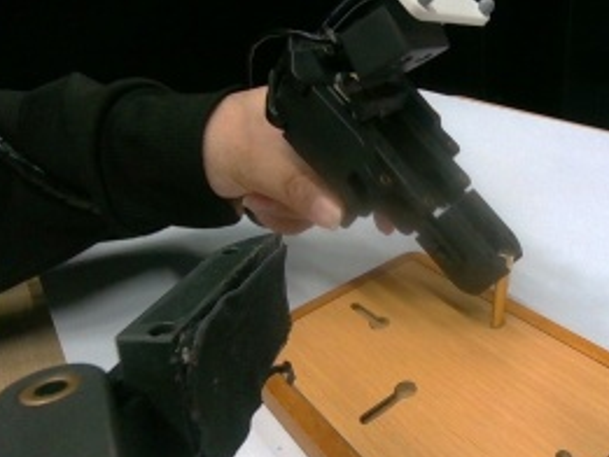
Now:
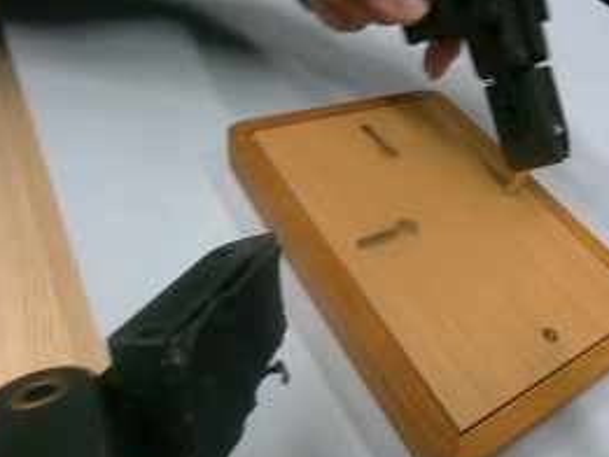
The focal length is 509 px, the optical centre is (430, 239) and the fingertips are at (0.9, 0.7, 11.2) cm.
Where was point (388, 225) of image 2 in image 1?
[387, 392]
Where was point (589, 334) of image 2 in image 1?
[604, 445]
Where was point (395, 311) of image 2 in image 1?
out of view
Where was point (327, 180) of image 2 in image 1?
[326, 366]
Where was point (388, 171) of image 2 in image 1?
[380, 340]
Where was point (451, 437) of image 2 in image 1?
out of view
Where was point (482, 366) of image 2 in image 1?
out of view
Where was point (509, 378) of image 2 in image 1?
out of view
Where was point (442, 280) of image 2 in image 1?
[446, 432]
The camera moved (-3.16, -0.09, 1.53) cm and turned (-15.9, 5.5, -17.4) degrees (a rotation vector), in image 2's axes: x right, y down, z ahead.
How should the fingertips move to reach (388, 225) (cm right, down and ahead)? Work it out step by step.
Same point in image 1: (387, 392)
Lens distortion: small
Corrected for the turn = (387, 392) rotated by (15.9, -5.5, 17.4) degrees = (318, 223)
Disparity in x = 318 - 388 = -70 px
Pixels from centre = 318 - 430 = -112 px
Depth = (focal length * move right - pixels from centre * move ahead) / disparity = (509 * (-3.16) - (-112) * 1.53) / (-70) = (-1608.44 - (-171.36)) / (-70) = -1437.08 / (-70) = 20.5 cm
Right of the camera = (x - centre x) * depth / focal length = (388 - 430) * 20.5 / 509 = -1.7 cm
Down from the camera = (y - centre y) * depth / focal length = (225 - 239) * 20.5 / 509 = -0.6 cm
Offset = (right, down, depth) - fingertips = (-1.7, -0.6, 20.5) - (0.9, 0.7, 11.2) = (-2.6, -1.3, 9.3) cm
If I closed now, would that point be between the fingertips? no
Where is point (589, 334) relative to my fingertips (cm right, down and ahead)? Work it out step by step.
Same point in image 1: (604, 445)
Lens distortion: small
Corrected for the turn = (604, 445) rotated by (15.9, -5.5, 17.4) degrees = (498, 323)
Disparity in x = 498 - 589 = -91 px
Pixels from centre = 498 - 430 = 68 px
Depth = (focal length * move right - pixels from centre * move ahead) / disparity = (509 * (-3.16) - 68 * 1.53) / (-91) = (-1608.44 - 104.04) / (-91) = -1712.48 / (-91) = 18.8 cm
Right of the camera = (x - centre x) * depth / focal length = (589 - 430) * 18.8 / 509 = 5.9 cm
Down from the camera = (y - centre y) * depth / focal length = (334 - 239) * 18.8 / 509 = 3.5 cm
Offset = (right, down, depth) - fingertips = (5.9, 3.5, 18.8) - (0.9, 0.7, 11.2) = (5.0, 2.8, 7.6) cm
If I closed now, would that point be between the fingertips? no
